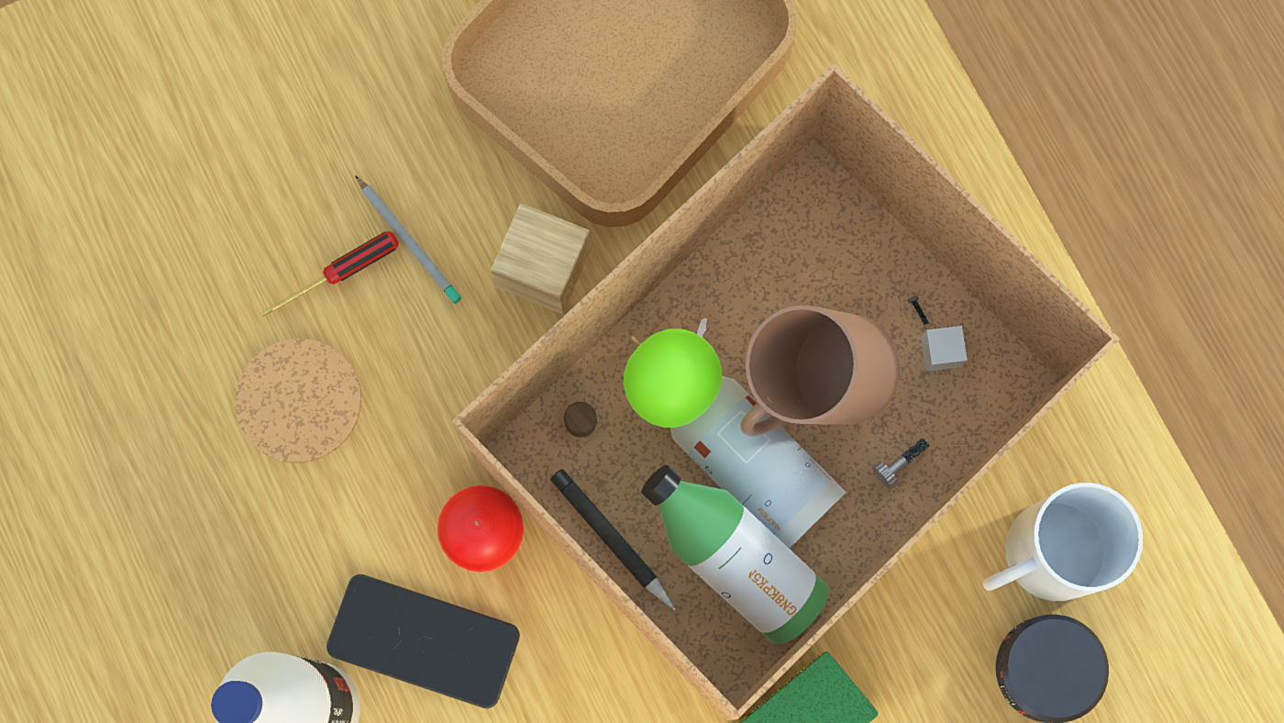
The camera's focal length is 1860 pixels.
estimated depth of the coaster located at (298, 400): 1.5 metres.
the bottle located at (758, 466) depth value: 1.5 metres.
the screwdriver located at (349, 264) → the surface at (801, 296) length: 0.4 metres.
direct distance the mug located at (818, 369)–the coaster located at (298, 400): 0.4 metres.
